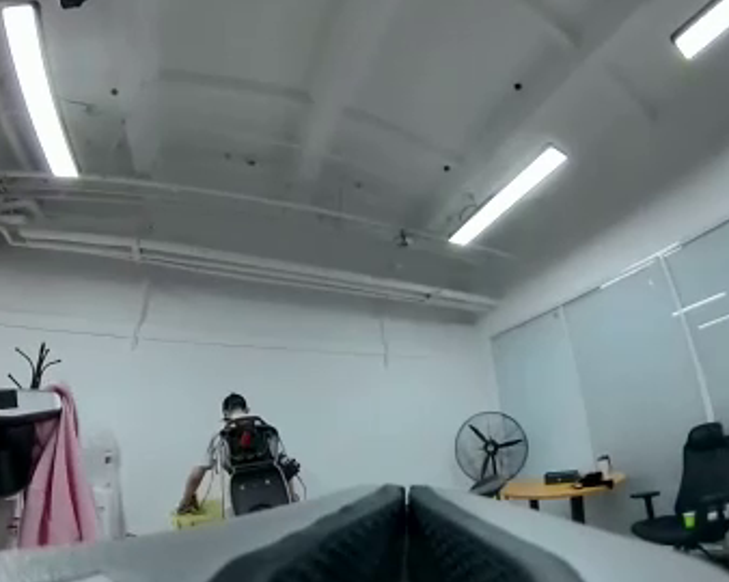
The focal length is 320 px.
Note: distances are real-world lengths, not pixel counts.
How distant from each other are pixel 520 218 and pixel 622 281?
5.724 ft

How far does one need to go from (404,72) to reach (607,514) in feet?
14.77

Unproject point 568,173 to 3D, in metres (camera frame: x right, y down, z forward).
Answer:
(2.359, -1.451, 3.322)

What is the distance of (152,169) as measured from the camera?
3202 millimetres

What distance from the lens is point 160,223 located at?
3.62 metres

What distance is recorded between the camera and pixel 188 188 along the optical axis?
8.431ft

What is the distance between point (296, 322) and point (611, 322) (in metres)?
3.39

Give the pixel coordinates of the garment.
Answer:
[52, 477]

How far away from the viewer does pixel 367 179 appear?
12.425 feet

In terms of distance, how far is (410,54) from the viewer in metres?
2.45

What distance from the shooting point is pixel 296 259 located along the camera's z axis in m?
3.97

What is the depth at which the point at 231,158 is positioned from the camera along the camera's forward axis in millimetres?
3404

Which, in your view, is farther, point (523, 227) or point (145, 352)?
point (523, 227)

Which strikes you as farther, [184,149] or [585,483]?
[184,149]

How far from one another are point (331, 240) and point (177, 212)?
192.7 centimetres

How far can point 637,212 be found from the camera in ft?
8.34

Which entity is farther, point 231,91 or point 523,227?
point 523,227

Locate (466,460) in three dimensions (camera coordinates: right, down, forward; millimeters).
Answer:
(1224, 2060, 3484)
